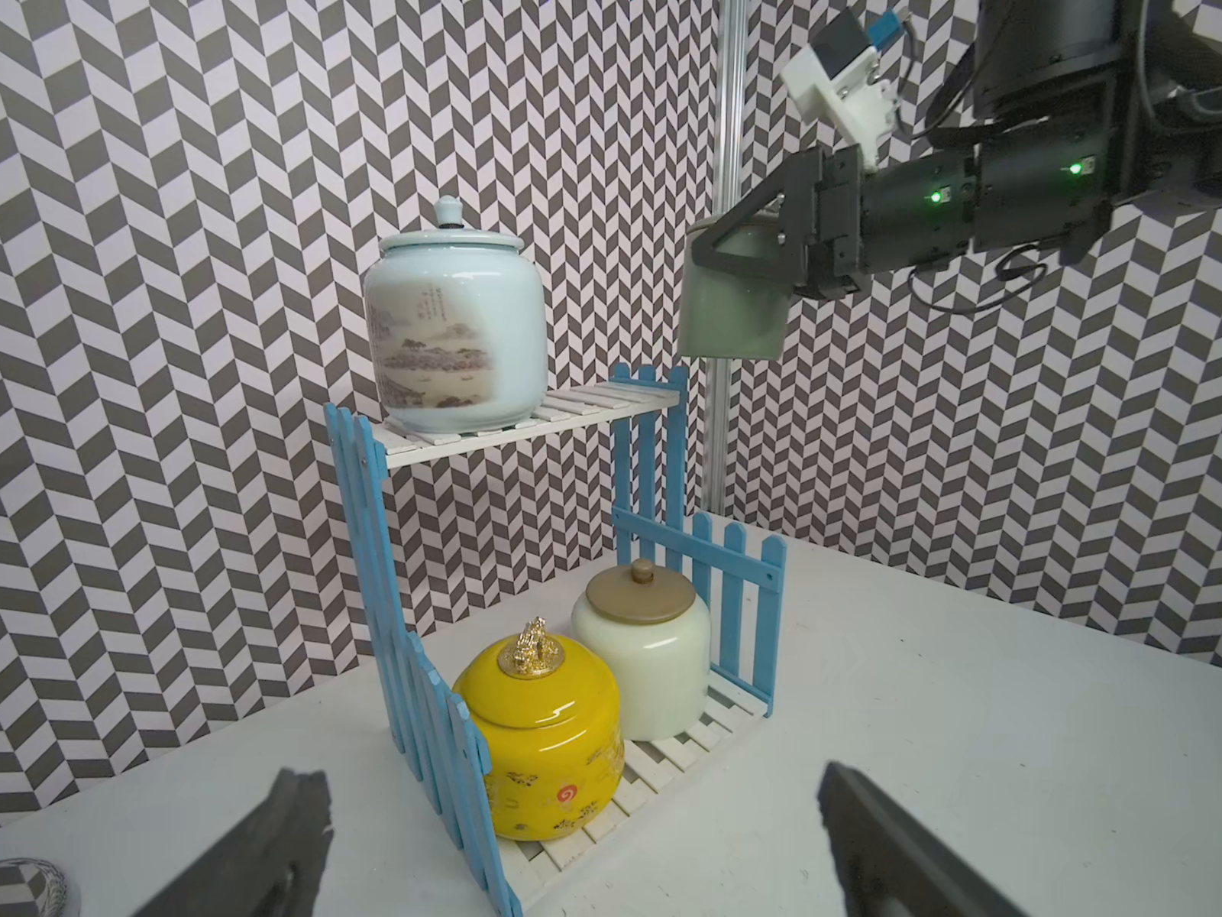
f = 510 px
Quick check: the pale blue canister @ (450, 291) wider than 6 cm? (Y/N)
Y
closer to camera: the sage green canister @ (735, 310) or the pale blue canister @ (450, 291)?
The pale blue canister, I think.
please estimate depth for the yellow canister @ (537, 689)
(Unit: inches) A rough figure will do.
About 14 in from the camera.
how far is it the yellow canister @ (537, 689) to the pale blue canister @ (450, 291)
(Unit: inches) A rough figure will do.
Roughly 10 in in a straight line.
